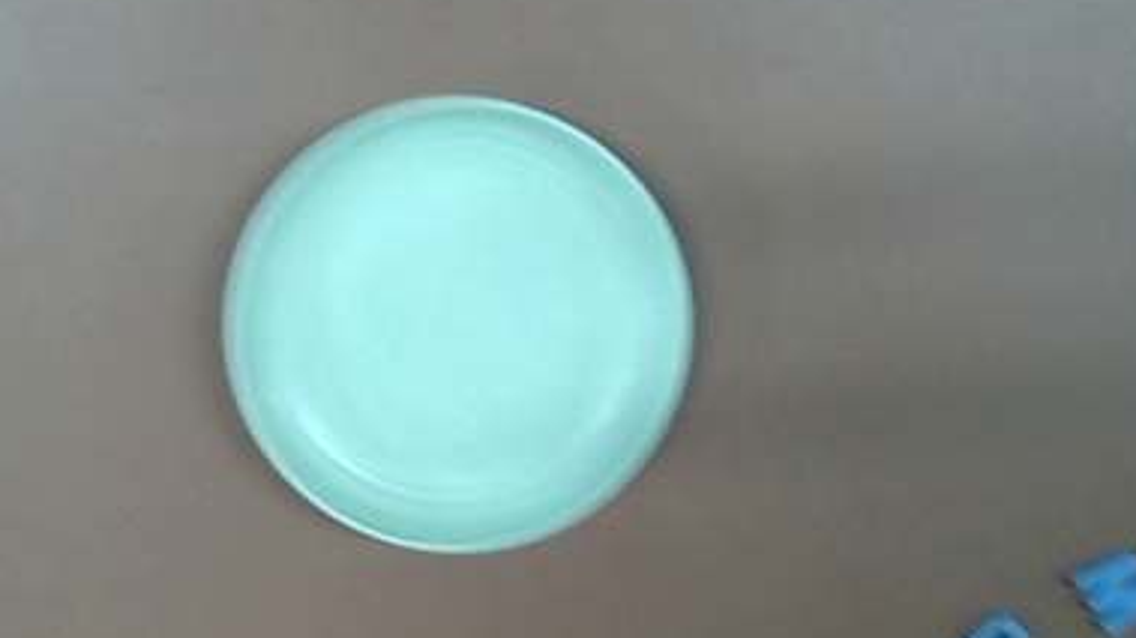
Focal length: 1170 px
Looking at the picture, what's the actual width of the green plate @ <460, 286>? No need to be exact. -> about 0.20 m
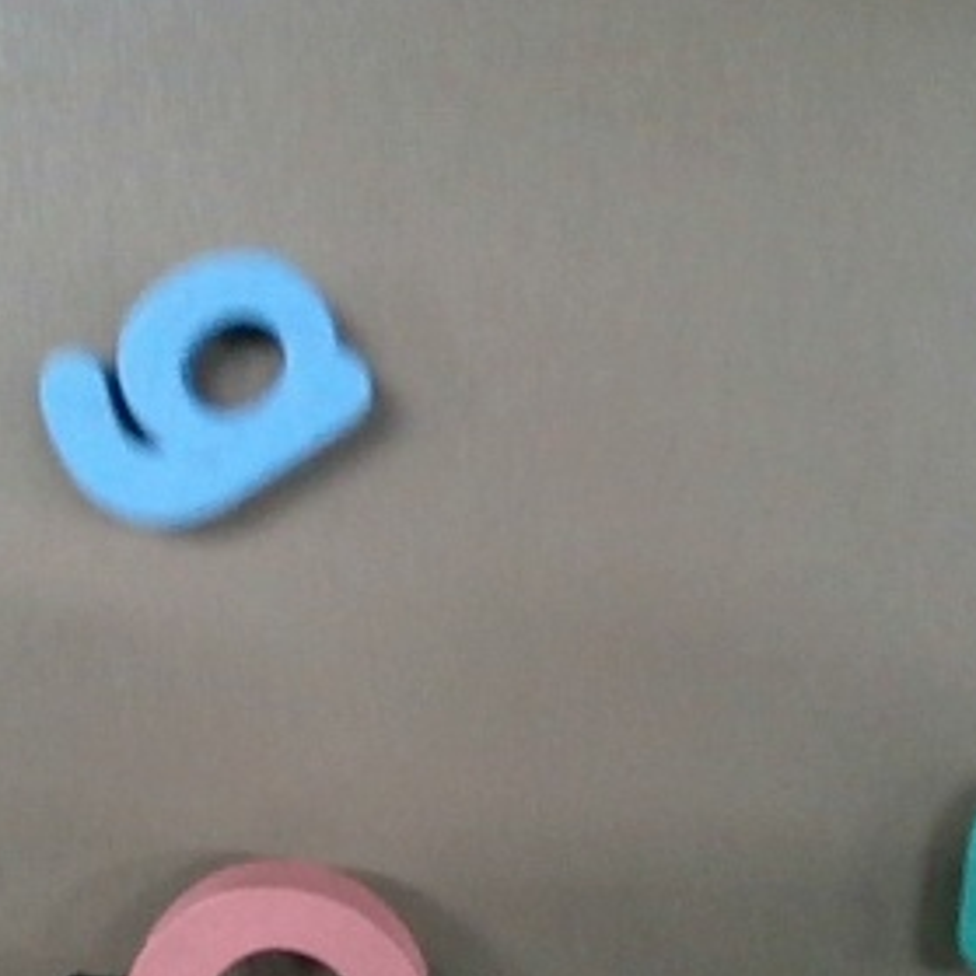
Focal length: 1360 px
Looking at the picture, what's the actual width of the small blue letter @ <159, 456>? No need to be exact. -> about 0.03 m
